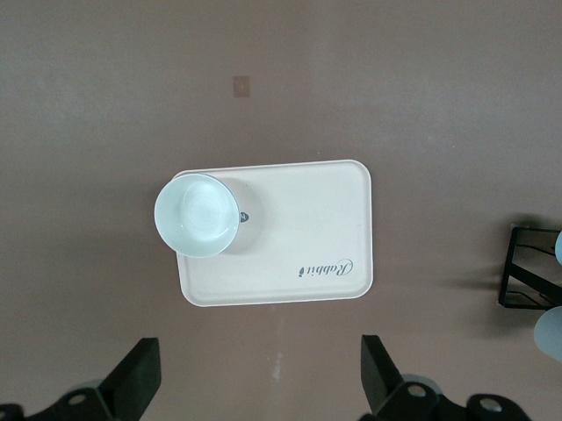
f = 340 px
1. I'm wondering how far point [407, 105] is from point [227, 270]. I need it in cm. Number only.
37.4
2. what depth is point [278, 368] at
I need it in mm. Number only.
580
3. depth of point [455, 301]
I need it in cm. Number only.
55.3
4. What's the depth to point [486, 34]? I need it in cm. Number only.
47.8
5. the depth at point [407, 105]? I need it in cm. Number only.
49.8
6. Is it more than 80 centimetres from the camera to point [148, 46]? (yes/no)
no
